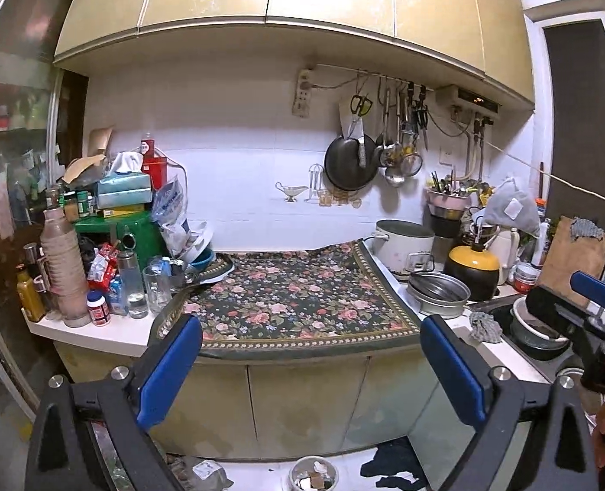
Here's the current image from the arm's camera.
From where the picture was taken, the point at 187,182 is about 94.9 centimeters away.
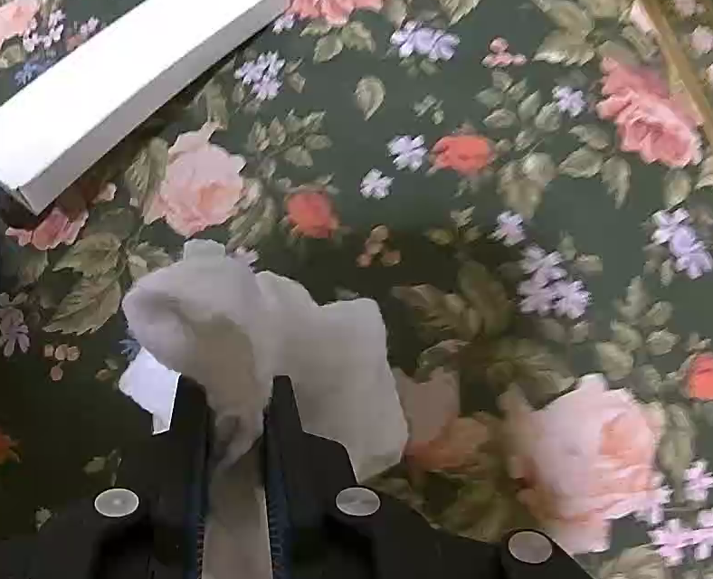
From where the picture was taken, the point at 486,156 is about 19.6 centimeters away.
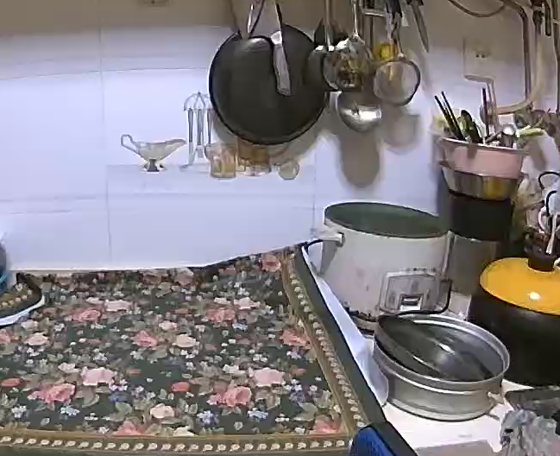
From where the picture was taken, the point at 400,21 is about 95.6 centimeters away.
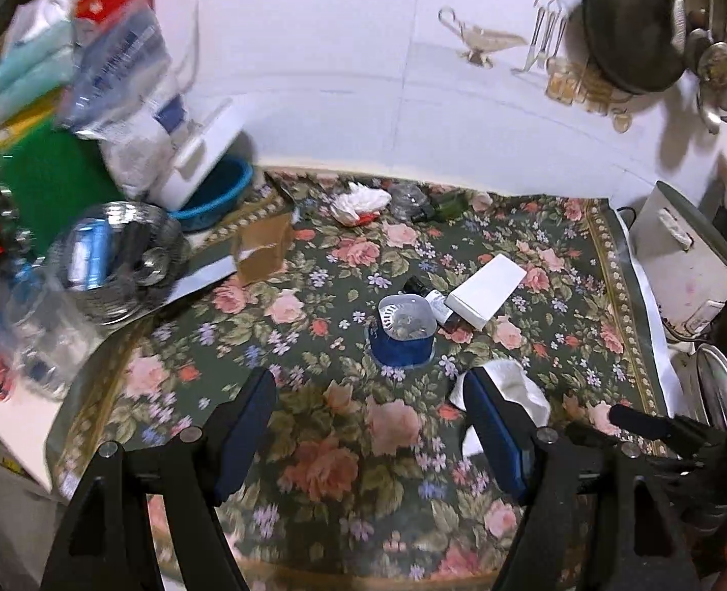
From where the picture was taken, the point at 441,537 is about 19.4 centimeters away.
